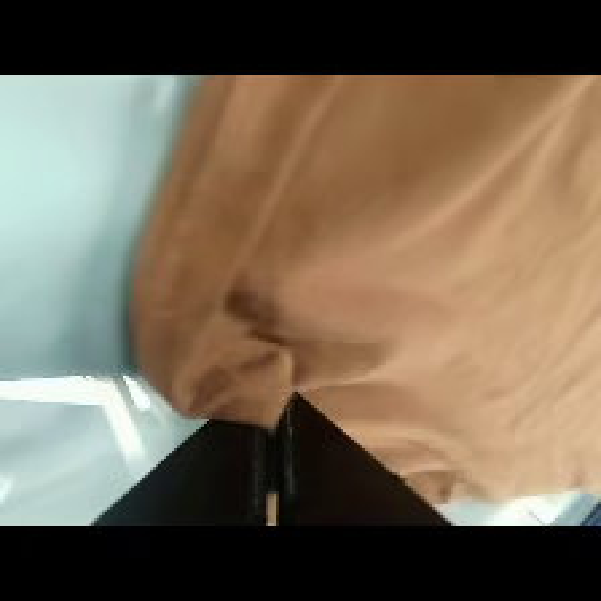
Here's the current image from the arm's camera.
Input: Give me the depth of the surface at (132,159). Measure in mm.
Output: Around 127 millimeters.
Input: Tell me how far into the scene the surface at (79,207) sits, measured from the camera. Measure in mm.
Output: Around 126 millimeters.
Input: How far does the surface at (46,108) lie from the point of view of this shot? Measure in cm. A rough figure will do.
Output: Around 11 centimeters.
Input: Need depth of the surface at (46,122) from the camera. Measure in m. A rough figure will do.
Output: Around 0.11 meters.
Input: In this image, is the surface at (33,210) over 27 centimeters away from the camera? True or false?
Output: False.
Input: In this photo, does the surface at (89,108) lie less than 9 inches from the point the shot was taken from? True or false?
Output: True.
